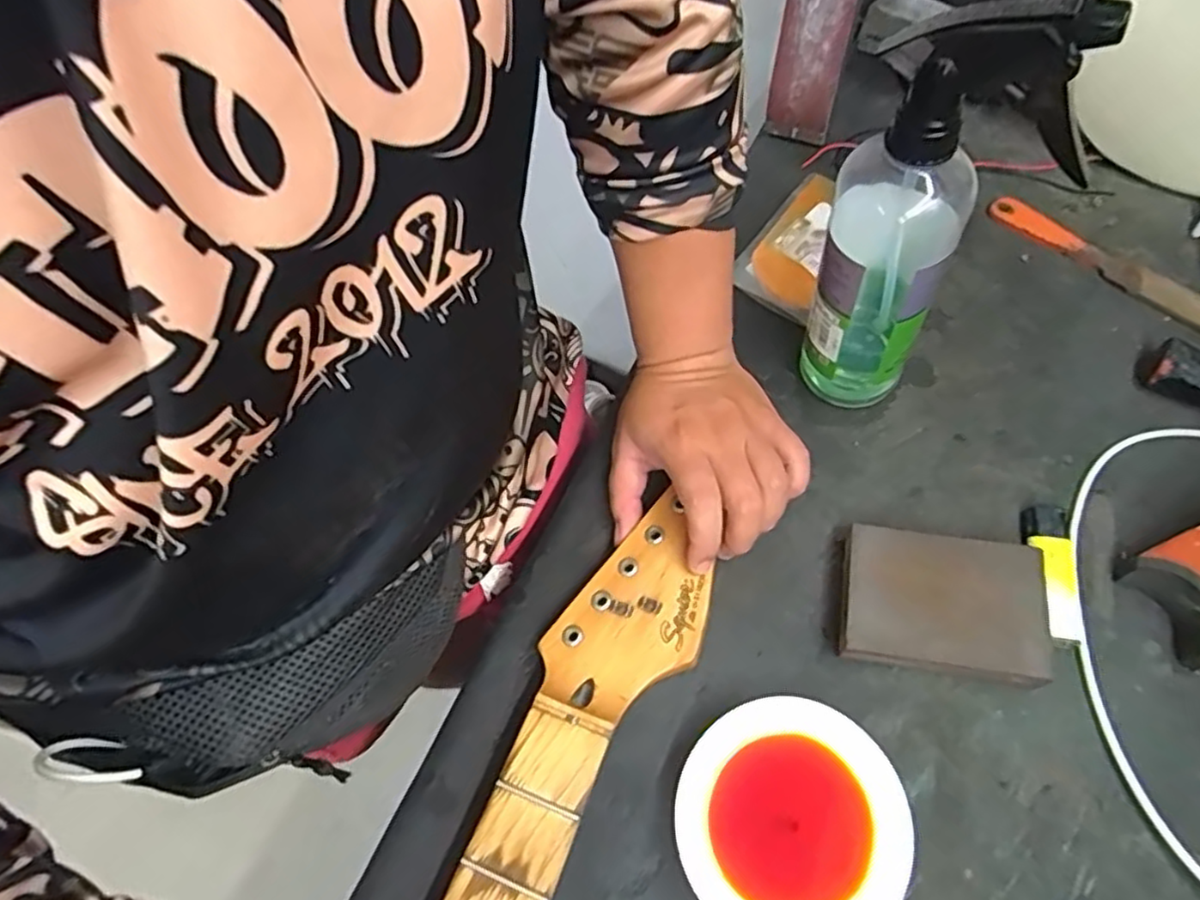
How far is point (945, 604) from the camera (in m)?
0.352
